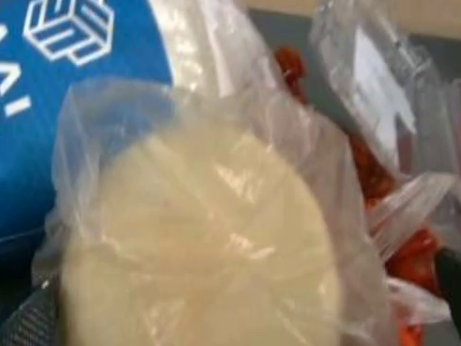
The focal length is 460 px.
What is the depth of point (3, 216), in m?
0.142
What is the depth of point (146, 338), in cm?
11.2
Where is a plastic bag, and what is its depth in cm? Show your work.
Position in the image: (209, 248)
Opposite edges: (63, 345), (377, 254)
Span in pixels = √((377 − 63)² + (345 − 254)²) = 327 px
Physical span ≈ 8.3 cm
Depth = focal length × physical span ÷ span in pixels = 460 × 8.3 ÷ 327 = 11.7 cm
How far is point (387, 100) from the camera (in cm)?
25.1
